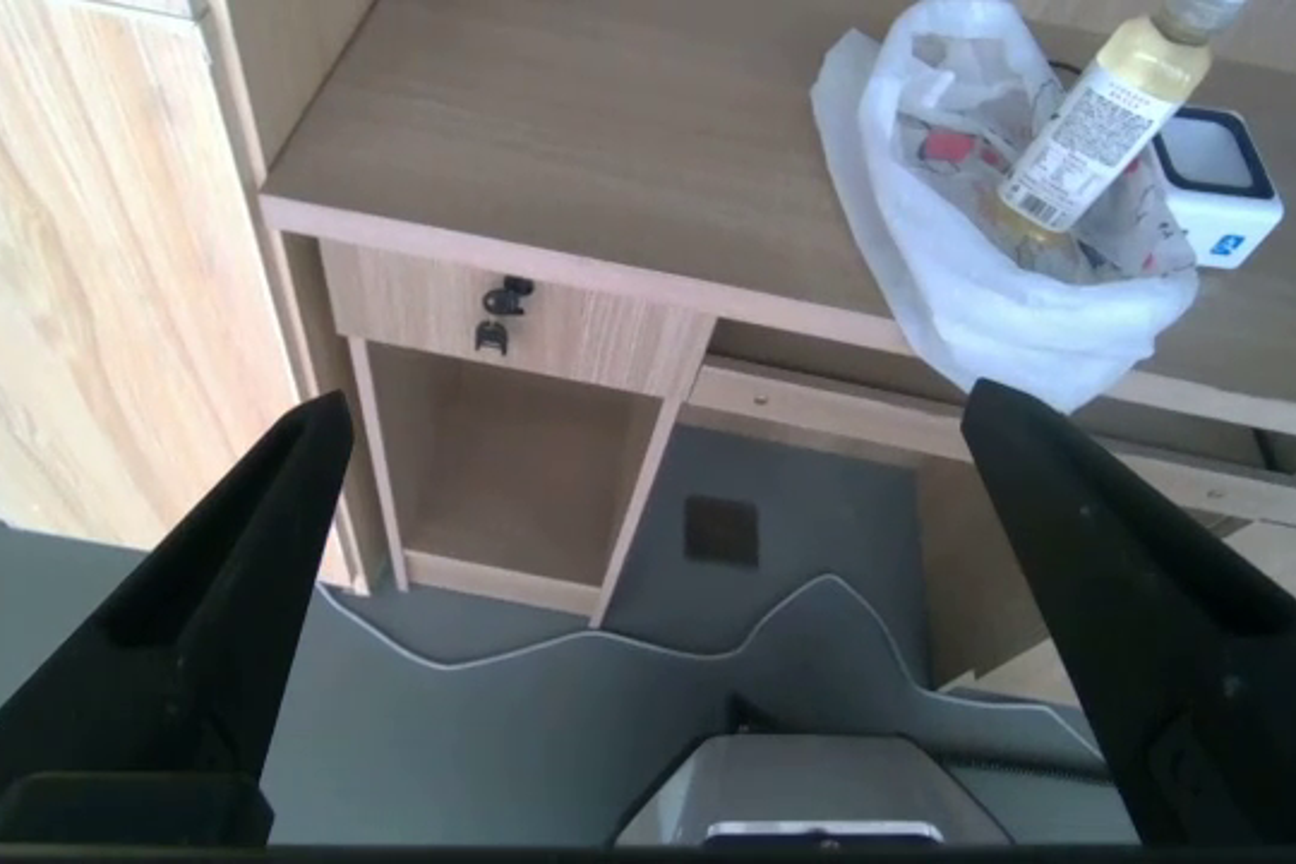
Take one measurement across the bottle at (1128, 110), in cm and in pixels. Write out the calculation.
Actual size ≈ 6.0 cm
Edges: (1083, 77), (1156, 132)
Size in pixels = √((1156 - 1083)² + (132 - 77)²) = 91 px
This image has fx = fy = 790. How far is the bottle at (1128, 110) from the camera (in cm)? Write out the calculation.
Distance = focal length × actual size / size in pixels = 790 × 6.0 / 91 = 52.1 cm
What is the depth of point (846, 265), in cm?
54.8
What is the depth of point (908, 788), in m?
0.830
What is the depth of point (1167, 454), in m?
0.625
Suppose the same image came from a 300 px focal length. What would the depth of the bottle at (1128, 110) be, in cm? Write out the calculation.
Distance = focal length × actual size / size in pixels = 300 × 6.0 / 91 = 19.8 cm
